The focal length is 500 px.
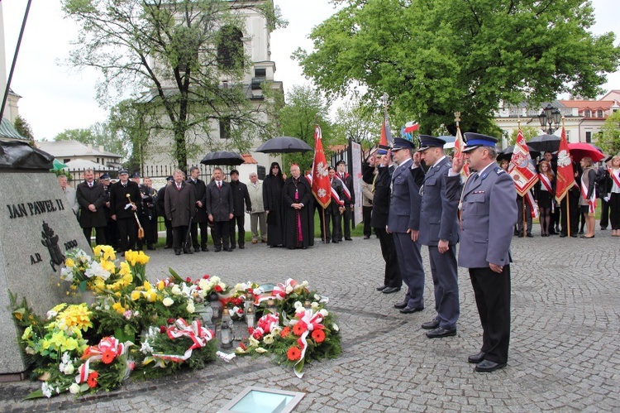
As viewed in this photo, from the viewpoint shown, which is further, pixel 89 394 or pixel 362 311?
pixel 362 311

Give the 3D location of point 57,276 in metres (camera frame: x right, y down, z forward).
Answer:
(-2.65, 0.74, 5.20)

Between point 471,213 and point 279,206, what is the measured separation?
8.89m

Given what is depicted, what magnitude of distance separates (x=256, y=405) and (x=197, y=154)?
775 inches

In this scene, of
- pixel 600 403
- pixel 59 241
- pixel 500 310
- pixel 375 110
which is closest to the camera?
pixel 600 403

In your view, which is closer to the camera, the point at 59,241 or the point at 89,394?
the point at 89,394

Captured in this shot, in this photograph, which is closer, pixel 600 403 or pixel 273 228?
pixel 600 403

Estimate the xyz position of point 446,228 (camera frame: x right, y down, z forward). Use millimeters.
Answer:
(1454, 228, 5277)

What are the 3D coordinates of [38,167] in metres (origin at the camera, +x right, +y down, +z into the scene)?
(-2.95, -0.42, 5.39)

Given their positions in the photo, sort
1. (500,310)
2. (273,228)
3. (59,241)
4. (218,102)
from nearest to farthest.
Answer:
(500,310), (59,241), (273,228), (218,102)

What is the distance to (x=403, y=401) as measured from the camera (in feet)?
12.5

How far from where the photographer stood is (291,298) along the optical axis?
582 centimetres

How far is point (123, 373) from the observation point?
169 inches

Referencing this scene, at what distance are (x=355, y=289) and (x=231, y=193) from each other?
20.2ft

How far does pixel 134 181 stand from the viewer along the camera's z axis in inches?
511

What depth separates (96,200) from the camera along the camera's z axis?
477 inches

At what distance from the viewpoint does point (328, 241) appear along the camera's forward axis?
1362 centimetres

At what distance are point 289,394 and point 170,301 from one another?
170cm

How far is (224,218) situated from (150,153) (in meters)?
11.0

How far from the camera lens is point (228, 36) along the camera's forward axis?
22.0m

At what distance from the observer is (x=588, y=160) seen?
13.3 m

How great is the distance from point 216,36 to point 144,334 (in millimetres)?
18556

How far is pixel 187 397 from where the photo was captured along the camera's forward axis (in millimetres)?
4039
